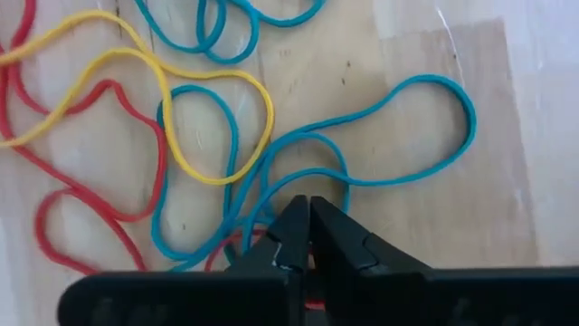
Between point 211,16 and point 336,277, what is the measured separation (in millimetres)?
96

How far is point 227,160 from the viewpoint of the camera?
10.8cm

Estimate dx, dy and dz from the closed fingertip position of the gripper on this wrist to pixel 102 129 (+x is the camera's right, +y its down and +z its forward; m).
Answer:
(-0.080, -0.030, 0.001)

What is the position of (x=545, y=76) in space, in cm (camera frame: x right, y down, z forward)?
(8.8, -2.9, 10.0)

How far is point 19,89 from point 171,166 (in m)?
0.066

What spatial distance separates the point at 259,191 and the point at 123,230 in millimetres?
54

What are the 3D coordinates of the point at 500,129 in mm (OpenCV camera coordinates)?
(74, -11, 101)

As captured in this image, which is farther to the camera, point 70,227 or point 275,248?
point 70,227

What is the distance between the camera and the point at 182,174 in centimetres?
10.9

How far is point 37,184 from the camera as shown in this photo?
112 millimetres

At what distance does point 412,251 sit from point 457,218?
1.9cm

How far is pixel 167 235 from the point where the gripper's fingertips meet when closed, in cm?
5.6

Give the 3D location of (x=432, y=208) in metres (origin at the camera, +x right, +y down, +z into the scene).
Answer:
(0.051, 0.017, 0.103)

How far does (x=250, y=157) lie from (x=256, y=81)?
27 millimetres

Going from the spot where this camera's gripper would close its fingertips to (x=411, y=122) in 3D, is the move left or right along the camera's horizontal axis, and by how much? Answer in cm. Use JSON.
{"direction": "right", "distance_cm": 3.2}

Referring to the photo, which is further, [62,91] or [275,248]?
[62,91]

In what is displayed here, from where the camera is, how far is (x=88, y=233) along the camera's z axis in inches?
4.37

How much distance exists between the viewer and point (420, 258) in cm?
10.4

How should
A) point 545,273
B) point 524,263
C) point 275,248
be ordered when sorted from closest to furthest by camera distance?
point 545,273, point 275,248, point 524,263

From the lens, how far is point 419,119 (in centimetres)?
10.3

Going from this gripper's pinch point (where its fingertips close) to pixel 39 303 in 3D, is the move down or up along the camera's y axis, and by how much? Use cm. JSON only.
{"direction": "down", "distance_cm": 3.7}

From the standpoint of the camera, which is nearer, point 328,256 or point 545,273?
point 545,273

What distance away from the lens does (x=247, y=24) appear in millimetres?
106

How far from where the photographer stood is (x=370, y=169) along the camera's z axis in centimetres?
10.5

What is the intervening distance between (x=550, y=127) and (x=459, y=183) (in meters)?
0.036

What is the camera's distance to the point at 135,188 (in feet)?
0.360

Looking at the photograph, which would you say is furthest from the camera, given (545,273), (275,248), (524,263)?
(524,263)
